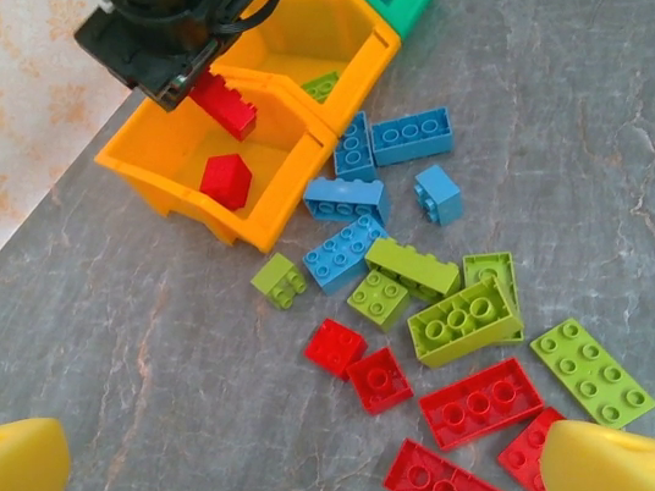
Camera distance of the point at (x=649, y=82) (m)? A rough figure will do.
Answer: 0.39
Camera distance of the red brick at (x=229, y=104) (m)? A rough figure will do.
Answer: 0.33
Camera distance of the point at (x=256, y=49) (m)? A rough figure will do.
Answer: 0.54
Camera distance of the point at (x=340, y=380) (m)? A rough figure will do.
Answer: 0.34
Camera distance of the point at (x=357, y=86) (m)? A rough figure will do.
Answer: 0.43
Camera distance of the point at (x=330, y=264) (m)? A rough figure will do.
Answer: 0.37
